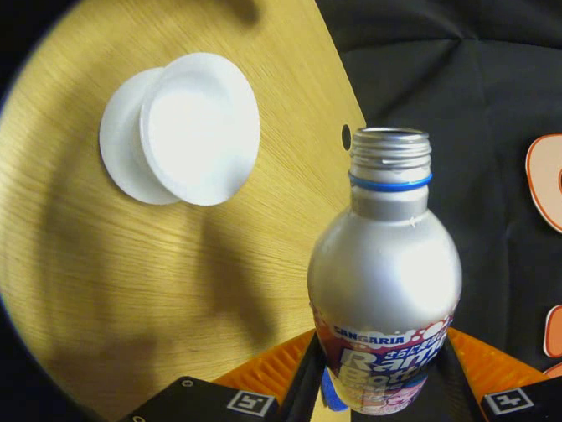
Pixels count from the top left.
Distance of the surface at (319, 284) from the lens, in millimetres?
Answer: 90 millimetres
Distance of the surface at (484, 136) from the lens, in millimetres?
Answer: 402 millimetres
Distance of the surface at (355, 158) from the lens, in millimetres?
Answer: 80 millimetres
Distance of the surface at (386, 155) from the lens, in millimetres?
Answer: 72 millimetres
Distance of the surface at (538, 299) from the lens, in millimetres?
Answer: 259 millimetres
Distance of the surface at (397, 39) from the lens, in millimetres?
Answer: 481 millimetres
